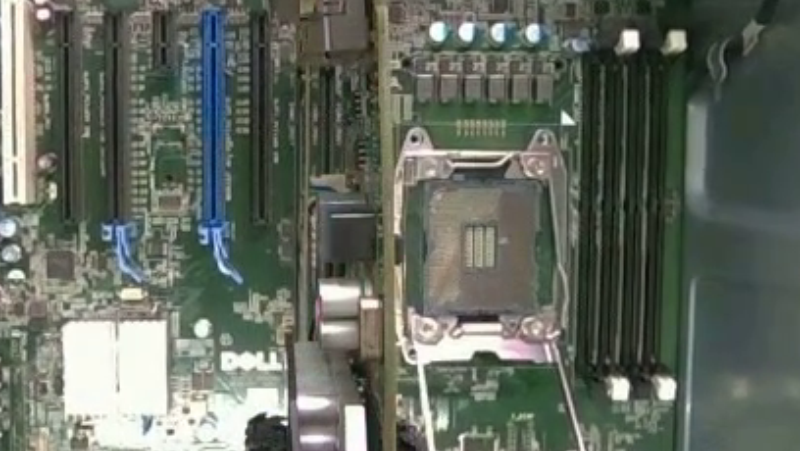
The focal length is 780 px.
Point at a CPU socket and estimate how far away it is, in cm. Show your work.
Location: (481, 214)
Opposite edges: (481, 150), (481, 351)
Span in the image = 351 - 150 = 201 px
Physical span ≈ 8.7 cm
Distance = focal length · physical span / span in the image = 780 · 8.7 / 201 = 33.8 cm
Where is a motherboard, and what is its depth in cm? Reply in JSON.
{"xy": [167, 165], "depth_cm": 33.2}
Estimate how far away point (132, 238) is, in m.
0.330
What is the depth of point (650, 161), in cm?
33.6
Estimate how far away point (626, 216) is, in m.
0.336
